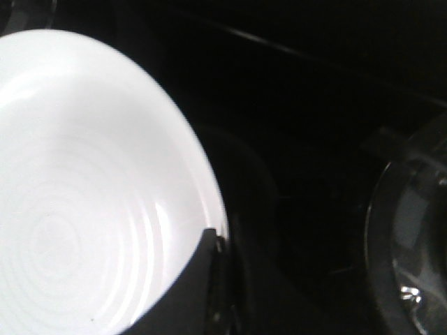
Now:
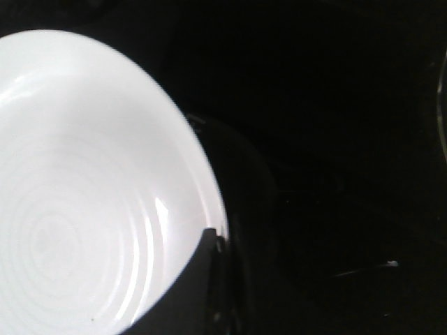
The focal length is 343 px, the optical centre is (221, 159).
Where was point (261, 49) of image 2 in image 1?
hidden
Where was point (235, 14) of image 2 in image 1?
hidden
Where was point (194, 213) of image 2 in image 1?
moved
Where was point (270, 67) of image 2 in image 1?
hidden
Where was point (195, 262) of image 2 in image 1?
on the gripper
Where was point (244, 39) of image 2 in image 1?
hidden
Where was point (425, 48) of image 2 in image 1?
[354, 192]
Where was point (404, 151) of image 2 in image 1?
[336, 288]
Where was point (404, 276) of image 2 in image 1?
out of view
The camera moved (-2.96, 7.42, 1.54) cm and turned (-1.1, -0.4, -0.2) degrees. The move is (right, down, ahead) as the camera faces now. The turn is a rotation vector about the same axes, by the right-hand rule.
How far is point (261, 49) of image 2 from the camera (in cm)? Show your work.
Match in image 1: hidden, so can't triangulate
Estimated depth: about 19.9 cm
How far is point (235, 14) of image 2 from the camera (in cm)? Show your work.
Match in image 1: hidden, so can't triangulate
Estimated depth: about 20.4 cm
